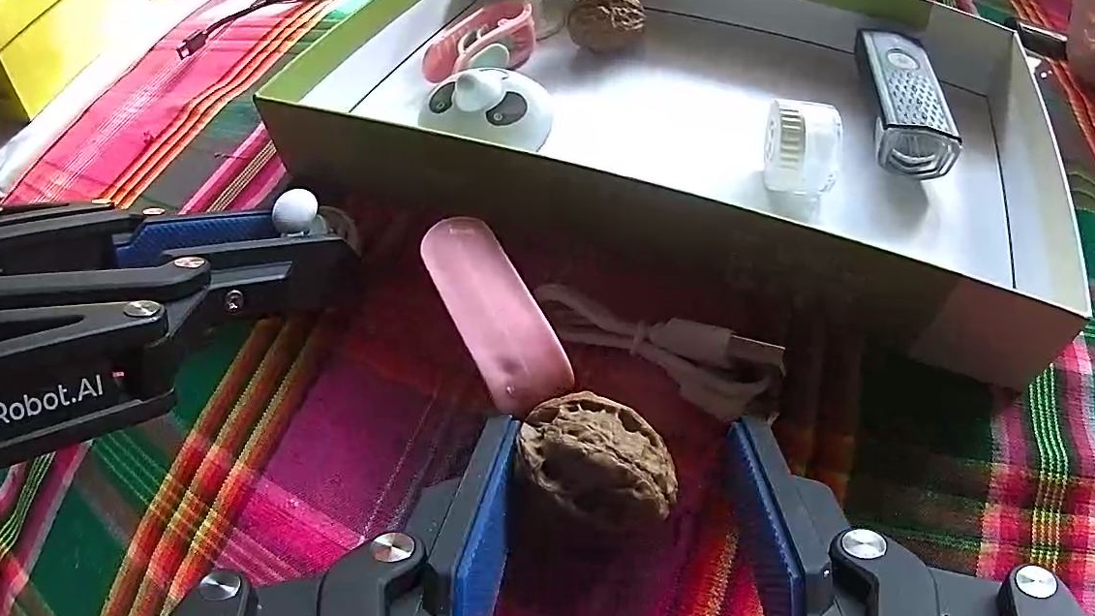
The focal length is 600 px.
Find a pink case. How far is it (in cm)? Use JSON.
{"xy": [496, 323], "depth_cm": 12.0}
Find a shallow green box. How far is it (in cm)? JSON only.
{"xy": [1045, 303], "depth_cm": 10.6}
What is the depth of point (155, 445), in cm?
12.3
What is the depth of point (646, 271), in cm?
14.9
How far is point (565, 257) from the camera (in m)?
0.156
